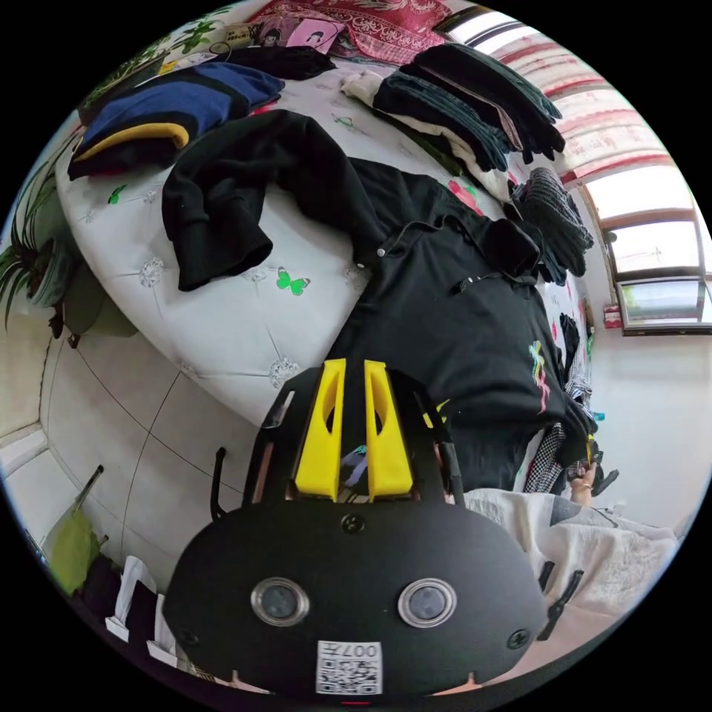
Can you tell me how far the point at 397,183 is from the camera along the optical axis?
1.029 feet

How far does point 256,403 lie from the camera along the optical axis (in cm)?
24.2

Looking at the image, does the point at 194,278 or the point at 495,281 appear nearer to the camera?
the point at 194,278

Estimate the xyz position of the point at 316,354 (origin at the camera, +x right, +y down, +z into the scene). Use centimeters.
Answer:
(-5.5, -0.9, 26.7)

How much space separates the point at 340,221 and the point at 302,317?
151mm

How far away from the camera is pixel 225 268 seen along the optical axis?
186 millimetres

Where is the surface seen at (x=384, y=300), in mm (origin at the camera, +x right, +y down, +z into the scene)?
(36, -86, 286)

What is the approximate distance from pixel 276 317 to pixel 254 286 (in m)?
0.049

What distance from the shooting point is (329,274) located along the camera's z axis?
11.08 inches

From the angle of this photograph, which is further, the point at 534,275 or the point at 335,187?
the point at 534,275

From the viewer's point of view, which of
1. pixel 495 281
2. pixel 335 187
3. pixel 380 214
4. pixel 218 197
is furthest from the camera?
pixel 495 281

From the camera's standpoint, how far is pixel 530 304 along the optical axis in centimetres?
52.3

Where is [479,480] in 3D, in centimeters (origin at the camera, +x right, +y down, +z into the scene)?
(28.8, 28.2, 40.2)

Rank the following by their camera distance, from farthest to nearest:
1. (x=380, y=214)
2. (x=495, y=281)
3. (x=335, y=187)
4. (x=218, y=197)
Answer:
(x=495, y=281)
(x=380, y=214)
(x=335, y=187)
(x=218, y=197)

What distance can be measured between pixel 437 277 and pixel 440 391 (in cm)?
19.7

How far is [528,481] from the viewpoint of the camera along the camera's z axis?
60.8cm

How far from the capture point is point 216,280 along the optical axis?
0.212 metres

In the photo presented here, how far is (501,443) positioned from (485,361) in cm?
26.7

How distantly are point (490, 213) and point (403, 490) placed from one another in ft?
2.631

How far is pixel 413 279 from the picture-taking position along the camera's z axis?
1.007 feet

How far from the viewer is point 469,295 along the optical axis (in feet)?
1.194

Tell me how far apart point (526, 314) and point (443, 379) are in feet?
1.421

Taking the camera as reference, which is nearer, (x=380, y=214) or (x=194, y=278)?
(x=194, y=278)
